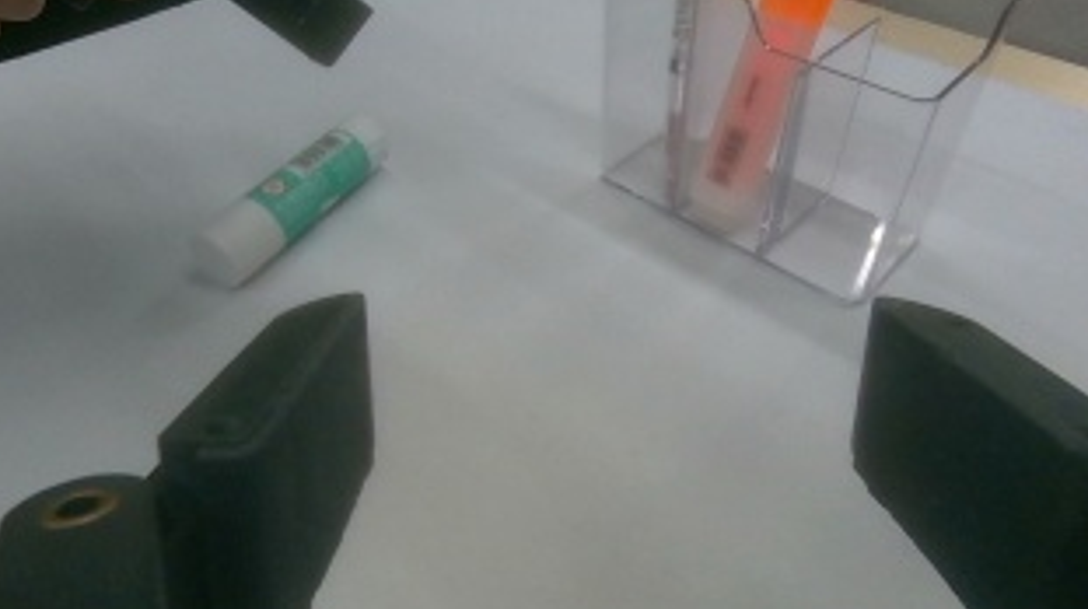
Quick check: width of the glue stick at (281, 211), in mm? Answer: About 24 mm
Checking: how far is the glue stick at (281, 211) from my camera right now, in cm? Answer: About 29.9 cm
